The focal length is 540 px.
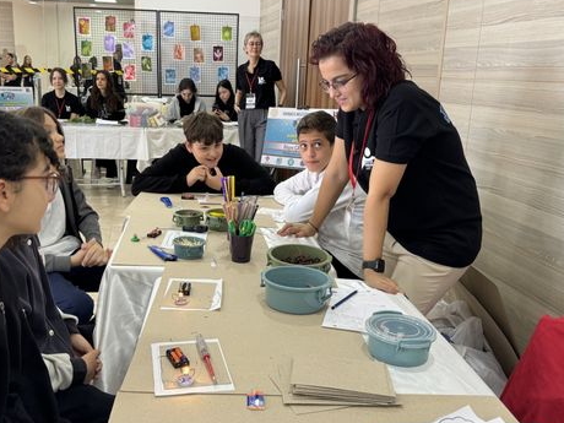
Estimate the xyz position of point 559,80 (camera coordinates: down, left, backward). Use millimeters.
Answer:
(-474, -998, -2040)

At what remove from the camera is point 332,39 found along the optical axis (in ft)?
5.73

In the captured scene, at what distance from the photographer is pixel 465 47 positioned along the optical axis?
8.69ft

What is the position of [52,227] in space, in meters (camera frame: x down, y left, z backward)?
(0.07, 0.99, -2.26)

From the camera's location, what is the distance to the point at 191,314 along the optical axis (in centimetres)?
140

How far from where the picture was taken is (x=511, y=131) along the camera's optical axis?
232 centimetres

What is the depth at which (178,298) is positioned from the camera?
1478 millimetres

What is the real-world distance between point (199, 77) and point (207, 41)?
52cm

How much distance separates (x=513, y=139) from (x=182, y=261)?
1463 mm

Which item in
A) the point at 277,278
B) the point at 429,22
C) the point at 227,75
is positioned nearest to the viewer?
the point at 277,278

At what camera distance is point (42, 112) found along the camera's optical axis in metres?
2.04

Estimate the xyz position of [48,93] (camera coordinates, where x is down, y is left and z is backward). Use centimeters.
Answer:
(-139, 275, -620)

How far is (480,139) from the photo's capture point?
2.56 metres

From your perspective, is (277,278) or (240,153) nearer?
(277,278)

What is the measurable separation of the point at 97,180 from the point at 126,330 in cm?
505

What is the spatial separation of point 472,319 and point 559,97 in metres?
0.88

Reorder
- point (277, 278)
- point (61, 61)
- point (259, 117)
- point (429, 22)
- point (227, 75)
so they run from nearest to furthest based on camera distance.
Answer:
1. point (277, 278)
2. point (429, 22)
3. point (259, 117)
4. point (227, 75)
5. point (61, 61)

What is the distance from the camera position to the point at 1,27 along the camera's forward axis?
404 inches

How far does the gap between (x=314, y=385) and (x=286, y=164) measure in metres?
3.48

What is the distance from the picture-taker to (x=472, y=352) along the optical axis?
2007mm

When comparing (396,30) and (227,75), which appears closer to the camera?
(396,30)

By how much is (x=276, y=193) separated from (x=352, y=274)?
0.72 m

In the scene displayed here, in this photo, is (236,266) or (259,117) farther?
(259,117)
